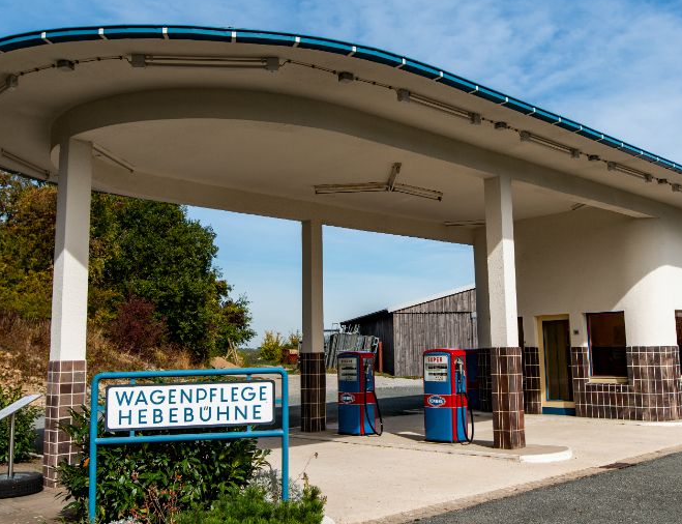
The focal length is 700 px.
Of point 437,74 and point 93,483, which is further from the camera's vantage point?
point 437,74

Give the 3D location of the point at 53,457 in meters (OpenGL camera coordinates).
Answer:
(-3.16, -2.14, -7.62)

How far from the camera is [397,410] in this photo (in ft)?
58.6

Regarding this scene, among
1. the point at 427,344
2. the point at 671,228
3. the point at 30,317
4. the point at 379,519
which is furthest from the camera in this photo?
the point at 427,344

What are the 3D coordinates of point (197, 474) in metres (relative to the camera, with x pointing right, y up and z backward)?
(-1.09, -1.60, -5.28)

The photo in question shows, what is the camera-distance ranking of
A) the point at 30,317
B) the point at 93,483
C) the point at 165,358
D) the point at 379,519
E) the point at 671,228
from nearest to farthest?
the point at 93,483 → the point at 379,519 → the point at 671,228 → the point at 30,317 → the point at 165,358

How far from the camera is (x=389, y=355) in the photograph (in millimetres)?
36227

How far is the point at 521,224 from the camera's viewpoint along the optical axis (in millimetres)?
15859

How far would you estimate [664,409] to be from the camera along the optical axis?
1354 centimetres

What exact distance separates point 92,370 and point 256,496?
1782 centimetres

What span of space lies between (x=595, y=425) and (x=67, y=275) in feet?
32.5

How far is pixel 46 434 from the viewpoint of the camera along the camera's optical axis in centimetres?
782

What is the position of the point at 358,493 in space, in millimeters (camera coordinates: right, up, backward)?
(183, -2453, -7485)

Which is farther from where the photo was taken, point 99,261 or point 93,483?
point 99,261

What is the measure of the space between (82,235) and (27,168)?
347 centimetres

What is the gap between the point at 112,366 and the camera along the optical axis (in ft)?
73.4

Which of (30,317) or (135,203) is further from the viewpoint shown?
(135,203)

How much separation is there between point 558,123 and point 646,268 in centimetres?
594

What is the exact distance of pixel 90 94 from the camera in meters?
8.00

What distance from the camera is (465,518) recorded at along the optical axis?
6.30 meters

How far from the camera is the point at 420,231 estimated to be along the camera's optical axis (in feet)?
52.0

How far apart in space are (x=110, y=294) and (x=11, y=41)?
22.9m

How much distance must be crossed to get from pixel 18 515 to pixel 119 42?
14.8ft
